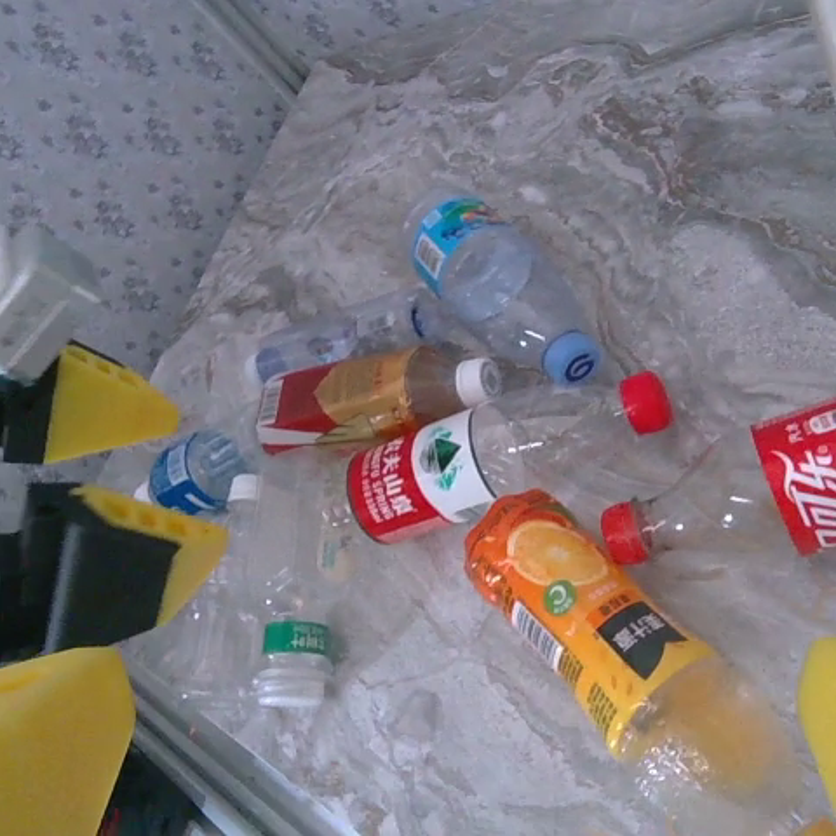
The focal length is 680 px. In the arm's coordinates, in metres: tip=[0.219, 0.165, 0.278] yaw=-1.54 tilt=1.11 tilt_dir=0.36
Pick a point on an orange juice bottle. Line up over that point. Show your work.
Orange juice bottle: at (674, 713)
Spot straight below the gripper: (812, 785)
Offset right in the image ≈ -0.036 m
Offset up in the image ≈ 0.025 m
Image right, in the arm's axes = (cos(yaw), sin(yaw)) = (cos(-1.54), sin(-1.54)) = (0.031, -1.000)
Image up, in the arm's axes = (-sin(yaw), cos(yaw)) = (1.000, 0.031)
Move = offset right · image right + offset up · image up = -0.036 · (0.031, -1.000) + 0.025 · (1.000, 0.031) = (0.024, 0.037) m
Goal = tip + move = (0.219, 0.165) + (0.024, 0.037) = (0.243, 0.202) m
Length of the move = √(0.024² + 0.037²) = 0.044 m
Lined up already (within 0.02 m)? 0.044 ≥ 0.02, so no
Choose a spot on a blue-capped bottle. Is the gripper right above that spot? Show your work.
Blue-capped bottle: at (488, 270)
Spot straight below the gripper: (812, 785)
Offset right in the image ≈ -0.101 m
Offset up in the image ≈ 0.289 m
Image right, in the arm's axes = (cos(yaw), sin(yaw)) = (cos(-1.54), sin(-1.54)) = (0.031, -1.000)
Image up, in the arm's axes = (-sin(yaw), cos(yaw)) = (1.000, 0.031)
Move = offset right · image right + offset up · image up = -0.101 · (0.031, -1.000) + 0.289 · (1.000, 0.031) = (0.286, 0.110) m
Goal = tip + move = (0.219, 0.165) + (0.286, 0.110) = (0.505, 0.275) m
Length of the move = √(0.286² + 0.110²) = 0.306 m
Lined up (within 0.02 m)? 0.306 ≥ 0.02, so no
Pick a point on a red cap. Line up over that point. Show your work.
Red cap: at (648, 408)
Spot straight below the gripper: (812, 785)
Offset right in the image ≈ -0.025 m
Offset up in the image ≈ 0.170 m
Image right, in the arm's axes = (cos(yaw), sin(yaw)) = (cos(-1.54), sin(-1.54)) = (0.031, -1.000)
Image up, in the arm's axes = (-sin(yaw), cos(yaw)) = (1.000, 0.031)
Move = offset right · image right + offset up · image up = -0.025 · (0.031, -1.000) + 0.170 · (1.000, 0.031) = (0.169, 0.030) m
Goal = tip + move = (0.219, 0.165) + (0.169, 0.030) = (0.388, 0.195) m
Length of the move = √(0.169² + 0.030²) = 0.172 m
Lined up already (within 0.02 m)? 0.172 ≥ 0.02, so no
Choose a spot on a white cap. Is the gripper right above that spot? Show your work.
White cap: at (478, 375)
Spot straight below the gripper: (812, 785)
Offset right in the image ≈ -0.122 m
Offset up in the image ≈ 0.228 m
Image right, in the arm's axes = (cos(yaw), sin(yaw)) = (cos(-1.54), sin(-1.54)) = (0.031, -1.000)
Image up, in the arm's axes = (-sin(yaw), cos(yaw)) = (1.000, 0.031)
Move = offset right · image right + offset up · image up = -0.122 · (0.031, -1.000) + 0.228 · (1.000, 0.031) = (0.224, 0.129) m
Goal = tip + move = (0.219, 0.165) + (0.224, 0.129) = (0.443, 0.294) m
Length of the move = √(0.224² + 0.129²) = 0.258 m
Lined up (within 0.02 m)? 0.258 ≥ 0.02, so no
